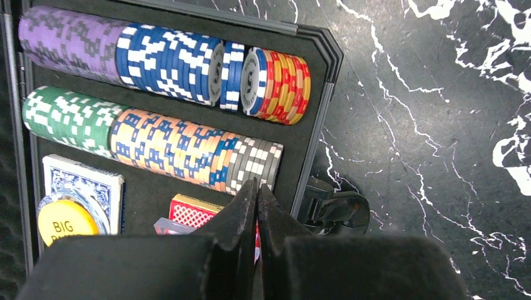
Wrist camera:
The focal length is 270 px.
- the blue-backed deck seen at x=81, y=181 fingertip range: 13.8 cm
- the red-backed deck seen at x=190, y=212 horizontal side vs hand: left
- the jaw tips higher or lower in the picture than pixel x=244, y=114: lower
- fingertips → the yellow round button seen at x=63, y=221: 14.8 cm
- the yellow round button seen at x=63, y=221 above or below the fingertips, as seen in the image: below
